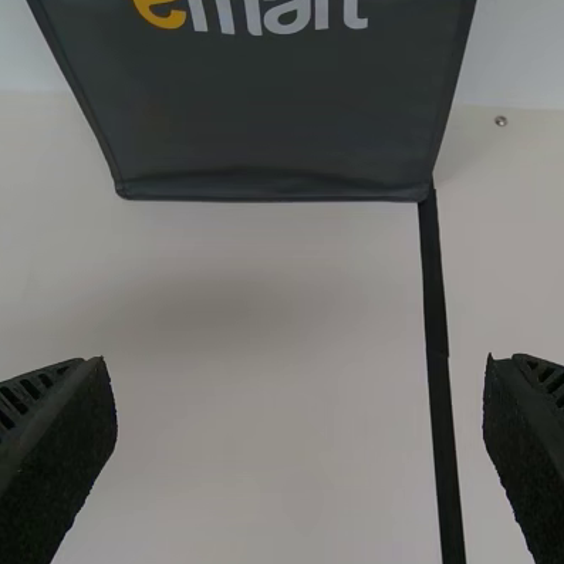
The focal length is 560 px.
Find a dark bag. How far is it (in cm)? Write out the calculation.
Pixel: (286, 98)
Edge pixels: (77, 98), (451, 98)
Size in the image = 451 − 77 = 374 px
True size ≈ 29.0 cm
Depth = focal length × true size / size in the image = 560 × 29.0 / 374 = 43.4 cm
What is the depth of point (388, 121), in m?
0.449
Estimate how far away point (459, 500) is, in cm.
42.2
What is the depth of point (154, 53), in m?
0.380
